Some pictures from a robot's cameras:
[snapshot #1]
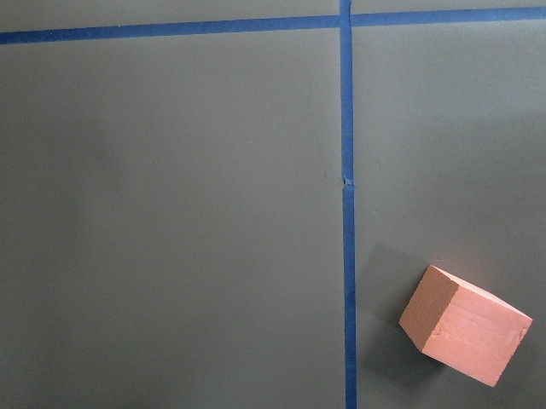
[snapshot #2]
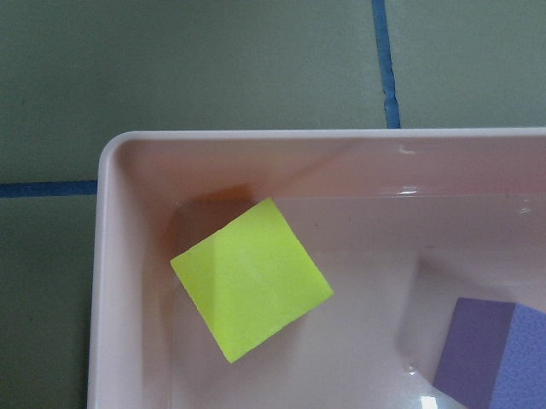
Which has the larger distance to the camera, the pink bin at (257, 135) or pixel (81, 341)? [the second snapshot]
pixel (81, 341)
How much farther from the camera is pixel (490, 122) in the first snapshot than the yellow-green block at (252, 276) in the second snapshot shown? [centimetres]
12 cm
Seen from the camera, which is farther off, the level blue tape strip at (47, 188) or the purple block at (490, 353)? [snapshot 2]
the level blue tape strip
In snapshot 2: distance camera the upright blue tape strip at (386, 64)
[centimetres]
30 cm
